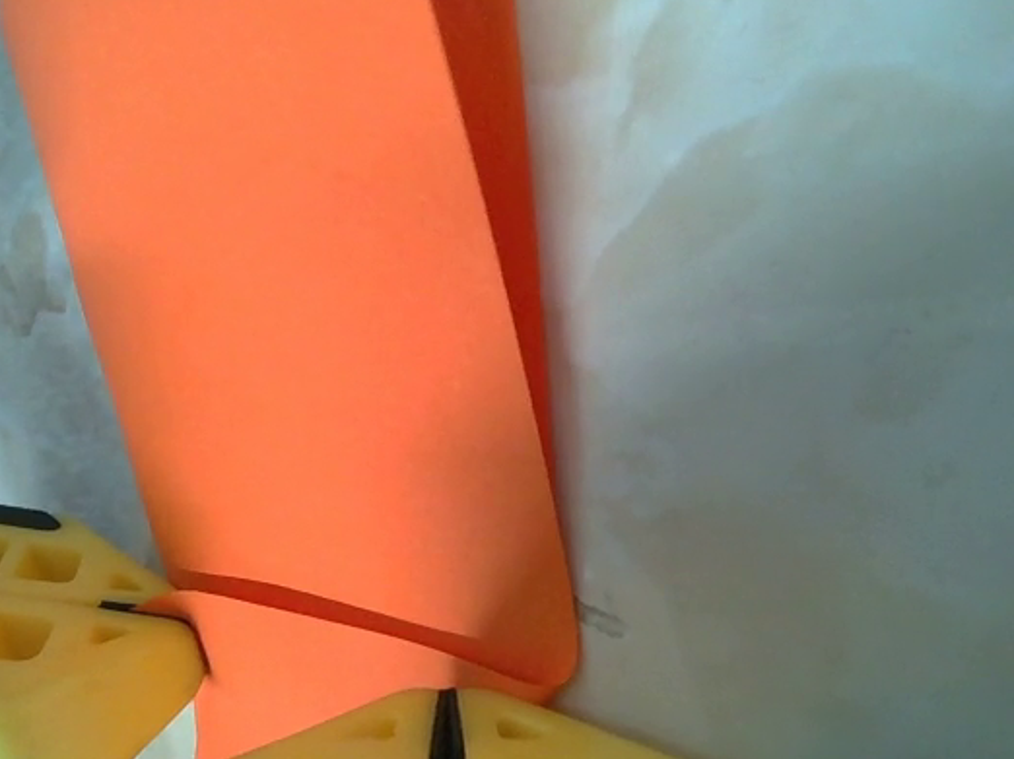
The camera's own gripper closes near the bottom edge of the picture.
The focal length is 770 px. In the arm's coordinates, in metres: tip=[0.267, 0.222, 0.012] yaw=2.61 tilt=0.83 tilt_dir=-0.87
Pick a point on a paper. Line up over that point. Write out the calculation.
Paper: pixel (294, 294)
Spot straight below the gripper: (471, 714)
Offset right in the picture ≈ -0.030 m
Offset up in the picture ≈ 0.052 m
Picture right, in the arm's axes = (cos(yaw), sin(yaw)) = (cos(2.61), sin(2.61)) = (-0.862, 0.507)
Picture up, in the arm's axes = (-sin(yaw), cos(yaw)) = (-0.507, -0.862)
Move = offset right · picture right + offset up · picture up = -0.030 · (-0.862, 0.507) + 0.052 · (-0.507, -0.862) = (-0.001, -0.060) m
Target = tip + move = (0.267, 0.222) + (-0.001, -0.060) = (0.266, 0.162) m
Length of the move = √((-0.001)² + (-0.060)²) = 0.060 m
Lined up before moving (within 0.02 m)? 0.060 ≥ 0.02, so no
